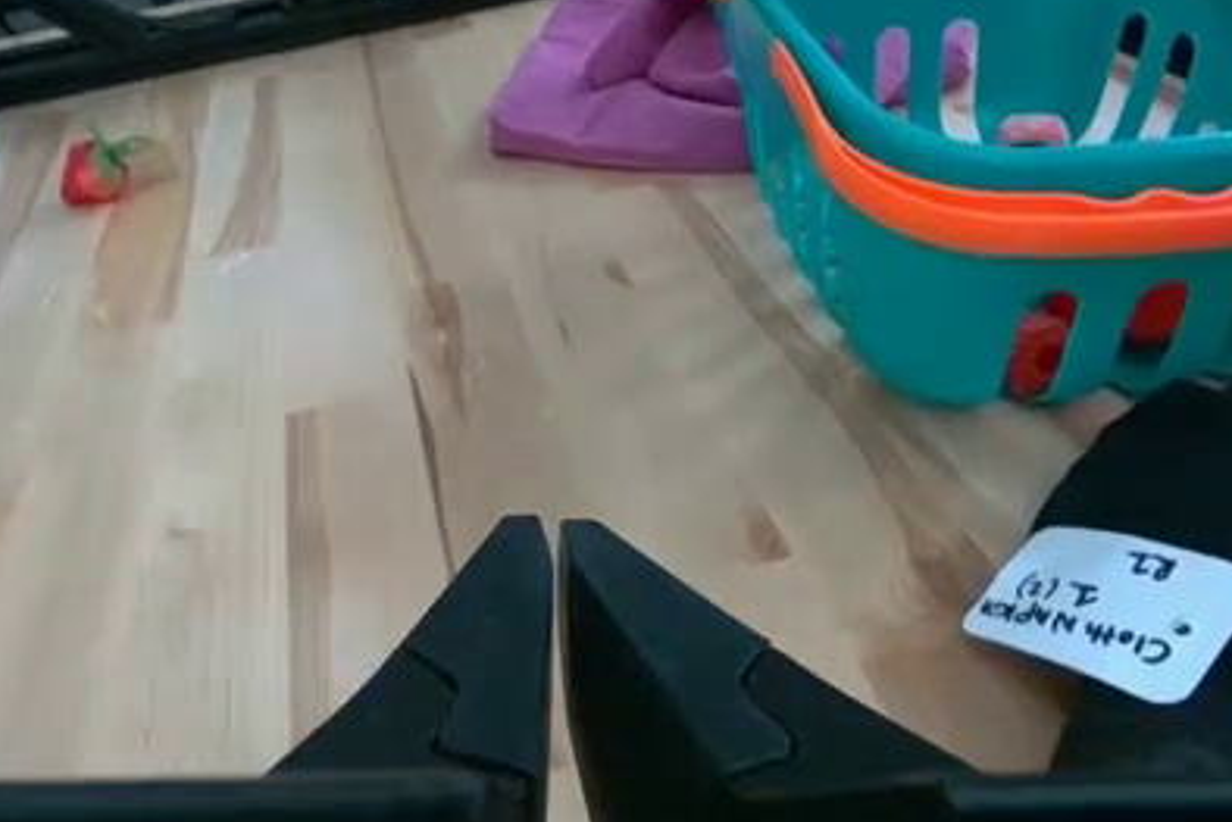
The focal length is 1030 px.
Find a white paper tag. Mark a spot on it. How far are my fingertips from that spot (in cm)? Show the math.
Where the fingertips would meet: pixel (578, 561), depth ≈ 10.9 cm
White paper tag: pixel (1111, 614), depth ≈ 20.9 cm
Ahead = object depth - fingertip depth = 20.9 - 10.9 = 10.0 cm
Right of the fingertips ≈ 12.0 cm
Down from the fingertips ≈ 2.8 cm
Distance = √(ahead² + right² + down²) = √(10.0² + 12.0² + 2.8²) = 15.9 cm
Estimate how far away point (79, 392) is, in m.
0.377
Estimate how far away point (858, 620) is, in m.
0.243
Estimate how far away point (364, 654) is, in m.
0.257
